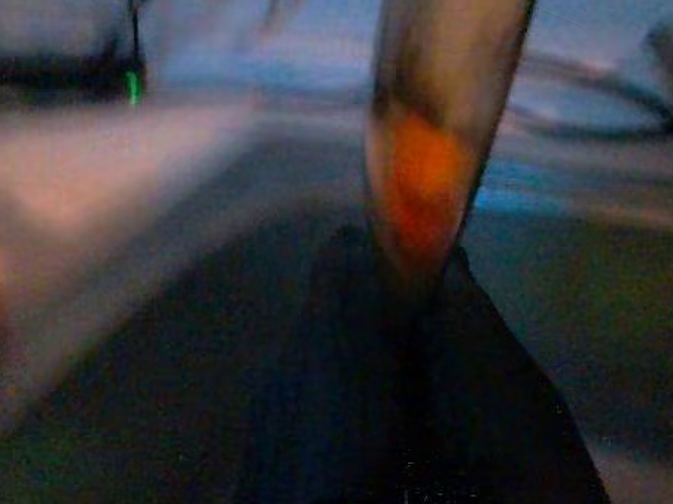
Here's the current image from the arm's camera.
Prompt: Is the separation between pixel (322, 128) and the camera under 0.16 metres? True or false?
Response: False

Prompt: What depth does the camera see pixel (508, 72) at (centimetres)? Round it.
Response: Approximately 6 centimetres.

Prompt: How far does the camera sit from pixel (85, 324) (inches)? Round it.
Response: About 9 inches.

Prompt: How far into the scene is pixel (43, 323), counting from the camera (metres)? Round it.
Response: 0.22 metres.

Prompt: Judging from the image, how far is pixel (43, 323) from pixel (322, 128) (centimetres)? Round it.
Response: Estimated: 19 centimetres.

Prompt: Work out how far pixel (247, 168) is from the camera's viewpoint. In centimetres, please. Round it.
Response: About 32 centimetres.

